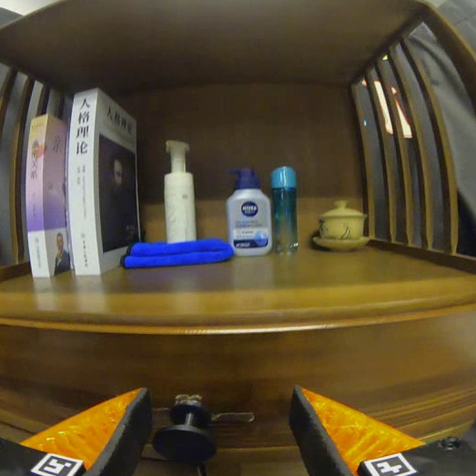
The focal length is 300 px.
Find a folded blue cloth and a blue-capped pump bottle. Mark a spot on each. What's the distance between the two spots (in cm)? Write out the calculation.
Folded blue cloth: pixel (176, 253), depth ≈ 35.7 cm
Blue-capped pump bottle: pixel (248, 215), depth ≈ 39.3 cm
Offset across the image ≈ 11.0 cm
Depth offset = 39.3 - 35.7 = 3.6 cm
Distance = sqrt(offset across the image^2 + depth offset^2) = sqrt(11.0^2 + 3.6^2) = 11.6 cm
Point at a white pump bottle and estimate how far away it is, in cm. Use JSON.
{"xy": [179, 191], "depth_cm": 40.2}
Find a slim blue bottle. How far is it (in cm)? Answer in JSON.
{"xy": [284, 207], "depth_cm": 40.6}
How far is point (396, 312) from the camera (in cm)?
17.1
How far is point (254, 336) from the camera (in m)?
0.170
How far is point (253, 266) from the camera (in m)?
0.334
